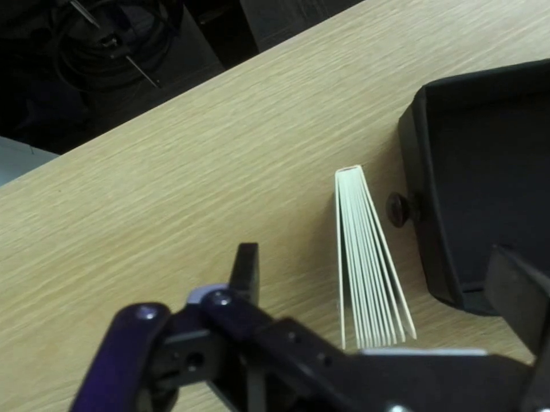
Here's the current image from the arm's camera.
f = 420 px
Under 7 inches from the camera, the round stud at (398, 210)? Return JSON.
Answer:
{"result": false}
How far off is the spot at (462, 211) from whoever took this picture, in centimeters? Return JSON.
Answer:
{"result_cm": 28.1}
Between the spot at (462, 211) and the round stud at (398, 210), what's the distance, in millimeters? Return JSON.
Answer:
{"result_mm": 58}
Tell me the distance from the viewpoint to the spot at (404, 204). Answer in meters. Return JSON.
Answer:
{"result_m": 0.254}
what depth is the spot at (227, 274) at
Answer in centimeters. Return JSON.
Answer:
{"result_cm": 30.5}
